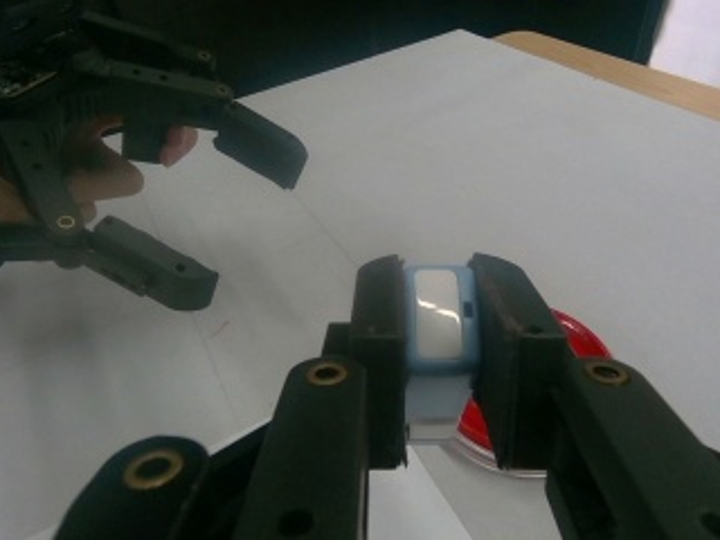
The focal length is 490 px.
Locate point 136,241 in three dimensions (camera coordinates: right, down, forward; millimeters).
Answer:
(-70, -9, 159)

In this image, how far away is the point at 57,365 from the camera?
0.259 meters

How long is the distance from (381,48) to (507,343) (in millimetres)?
1308

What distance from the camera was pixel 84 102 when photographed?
0.634ft

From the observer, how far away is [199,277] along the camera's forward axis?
0.160 metres

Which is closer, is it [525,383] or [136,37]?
[525,383]

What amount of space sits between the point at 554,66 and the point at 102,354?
442 mm

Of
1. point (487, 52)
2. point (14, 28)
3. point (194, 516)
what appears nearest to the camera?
point (194, 516)

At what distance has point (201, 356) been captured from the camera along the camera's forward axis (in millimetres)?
249

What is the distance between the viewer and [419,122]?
401 millimetres

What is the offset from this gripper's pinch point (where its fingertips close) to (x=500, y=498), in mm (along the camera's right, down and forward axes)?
(36, 78, 66)

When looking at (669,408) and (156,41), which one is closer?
(669,408)

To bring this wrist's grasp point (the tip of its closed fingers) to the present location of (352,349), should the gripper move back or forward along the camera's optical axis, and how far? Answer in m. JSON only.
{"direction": "back", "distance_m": 0.037}

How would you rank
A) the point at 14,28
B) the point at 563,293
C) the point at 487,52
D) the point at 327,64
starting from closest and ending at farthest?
the point at 14,28
the point at 563,293
the point at 487,52
the point at 327,64

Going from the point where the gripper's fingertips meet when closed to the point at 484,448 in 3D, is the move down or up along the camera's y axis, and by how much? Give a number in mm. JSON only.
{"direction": "down", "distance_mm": 61}

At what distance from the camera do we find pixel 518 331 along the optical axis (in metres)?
0.071

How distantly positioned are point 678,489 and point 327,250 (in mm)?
257

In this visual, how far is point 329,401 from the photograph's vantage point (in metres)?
0.064

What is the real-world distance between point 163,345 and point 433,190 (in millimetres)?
191

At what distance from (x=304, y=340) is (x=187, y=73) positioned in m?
0.133

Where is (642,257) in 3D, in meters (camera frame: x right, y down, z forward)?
(0.154, -0.007, 0.256)

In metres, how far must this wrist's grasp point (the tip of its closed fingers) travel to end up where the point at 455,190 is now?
0.228

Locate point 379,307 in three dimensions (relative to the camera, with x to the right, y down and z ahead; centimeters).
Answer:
(0.3, 0.6, 8.2)

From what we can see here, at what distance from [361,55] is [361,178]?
100.6 cm

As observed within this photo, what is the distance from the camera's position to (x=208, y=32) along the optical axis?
1073 millimetres

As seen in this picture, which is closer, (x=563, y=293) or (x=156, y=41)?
(x=156, y=41)

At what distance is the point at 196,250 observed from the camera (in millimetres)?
314
